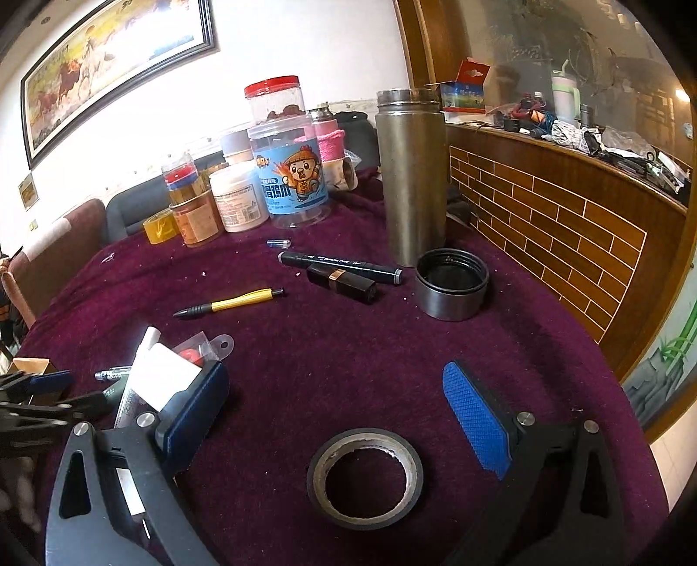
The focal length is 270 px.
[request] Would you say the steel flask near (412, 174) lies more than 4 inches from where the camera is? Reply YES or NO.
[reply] YES
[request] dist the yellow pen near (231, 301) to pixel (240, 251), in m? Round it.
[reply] 0.13 meters
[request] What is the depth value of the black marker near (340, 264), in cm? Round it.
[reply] 27 centimeters
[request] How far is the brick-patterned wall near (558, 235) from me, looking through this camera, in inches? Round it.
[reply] 22 inches
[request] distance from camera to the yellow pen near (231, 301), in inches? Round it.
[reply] 10 inches
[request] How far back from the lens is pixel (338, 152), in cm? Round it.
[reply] 47 centimeters
